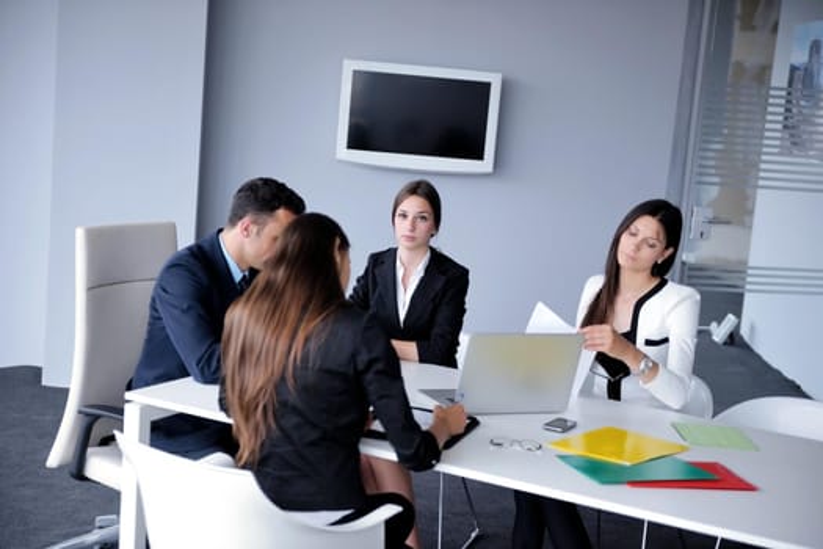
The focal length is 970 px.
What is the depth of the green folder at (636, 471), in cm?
238.3
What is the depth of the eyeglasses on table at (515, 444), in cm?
251.2
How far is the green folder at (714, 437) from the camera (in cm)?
276.8
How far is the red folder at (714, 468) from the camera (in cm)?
234.6
